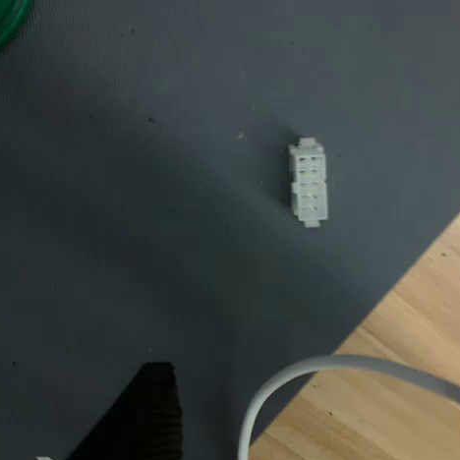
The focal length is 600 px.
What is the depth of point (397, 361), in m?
0.247
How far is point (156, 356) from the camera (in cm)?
23.8
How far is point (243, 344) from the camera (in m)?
0.239
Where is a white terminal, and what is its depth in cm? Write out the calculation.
Pixel: (309, 183)
Edges: (291, 183), (326, 181)
Span in the image = √((326 - 291)² + (183 - 181)²) = 35 px
Actual span ≈ 1.3 cm
Depth = focal length × actual span / span in the image = 600 × 1.3 / 35 = 22.3 cm
